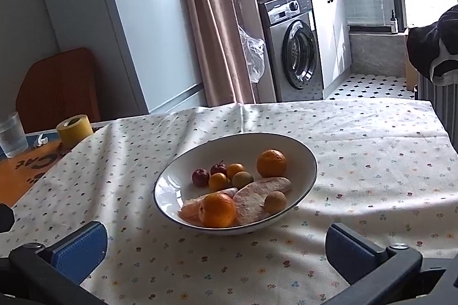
Input: Which side border of the image, left or right, has less space between it and the yellow tape roll at (73, 129)?
Output: left
Input: To tow the large orange at (216, 213) over to the yellow tape roll at (73, 129), which way should the robot drag it, right or left?
Output: left
Input: To crop the large orange at (216, 213) out of the photo while keeping the yellow tape roll at (73, 129), which edge should you trim from: bottom or top?
Output: bottom
Input: Using a depth slice that isolates whichever of the yellow tape roll at (73, 129) and the large orange at (216, 213) is nearer, would the slice contain the large orange at (216, 213)?
Output: yes
Input: Does `assert z(the yellow tape roll at (73, 129)) >= z(the large orange at (216, 213))` pass, with z the distance along the camera's optical axis?
Output: yes
Input: For a loop over y counting down from height-1 in top-left-origin pixel coordinates, which is reached first, the yellow tape roll at (73, 129) or the smaller orange at (218, 183)?
Output: the smaller orange
